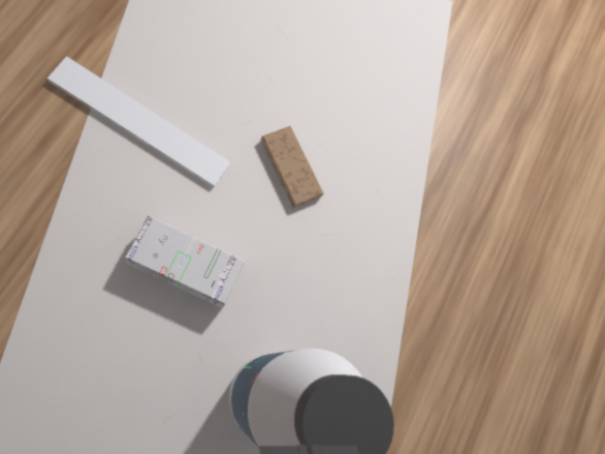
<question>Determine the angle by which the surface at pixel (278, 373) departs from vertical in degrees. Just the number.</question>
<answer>22</answer>
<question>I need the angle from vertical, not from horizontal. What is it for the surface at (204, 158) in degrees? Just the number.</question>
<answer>90</answer>
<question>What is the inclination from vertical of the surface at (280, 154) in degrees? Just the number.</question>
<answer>90</answer>
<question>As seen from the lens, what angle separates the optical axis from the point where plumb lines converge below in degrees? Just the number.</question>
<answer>20</answer>
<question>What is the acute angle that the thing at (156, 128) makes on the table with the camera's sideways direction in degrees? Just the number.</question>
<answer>30</answer>
